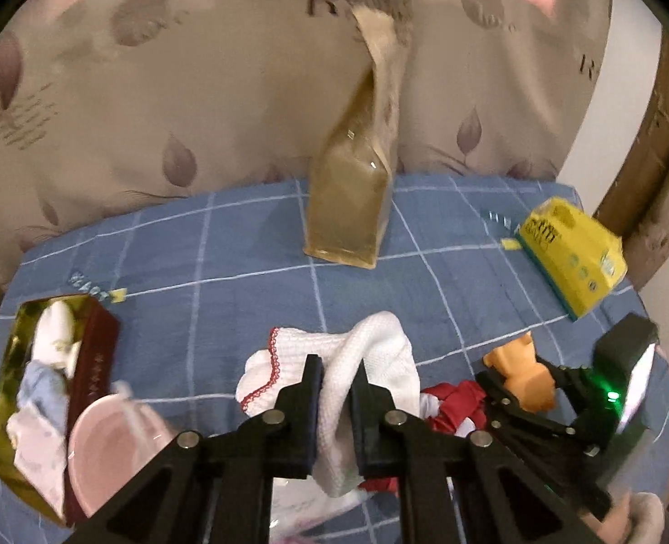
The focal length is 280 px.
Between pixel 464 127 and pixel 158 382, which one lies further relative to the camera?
pixel 464 127

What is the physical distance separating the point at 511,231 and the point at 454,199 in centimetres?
10.1

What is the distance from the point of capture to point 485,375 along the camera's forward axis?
0.202 metres

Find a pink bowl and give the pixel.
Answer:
(98,447)

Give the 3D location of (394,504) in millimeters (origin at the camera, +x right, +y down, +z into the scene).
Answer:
(45, 172, 150)

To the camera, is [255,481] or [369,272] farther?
[369,272]

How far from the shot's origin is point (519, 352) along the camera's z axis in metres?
0.191

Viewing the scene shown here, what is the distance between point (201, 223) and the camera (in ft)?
1.079

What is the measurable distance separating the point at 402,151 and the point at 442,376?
329 millimetres

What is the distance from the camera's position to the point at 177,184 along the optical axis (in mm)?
354

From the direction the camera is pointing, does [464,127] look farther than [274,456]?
Yes

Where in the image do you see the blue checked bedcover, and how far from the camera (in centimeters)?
(229, 265), 28.8 centimeters

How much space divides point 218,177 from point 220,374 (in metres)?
0.284

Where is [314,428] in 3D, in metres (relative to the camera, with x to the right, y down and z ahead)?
(-0.006, 0.047, 0.075)

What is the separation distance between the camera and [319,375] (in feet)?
0.336

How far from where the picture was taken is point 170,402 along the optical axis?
0.623 feet

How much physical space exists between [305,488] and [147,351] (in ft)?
0.635

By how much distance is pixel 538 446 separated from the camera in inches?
4.68

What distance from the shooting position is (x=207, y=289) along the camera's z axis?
267 millimetres
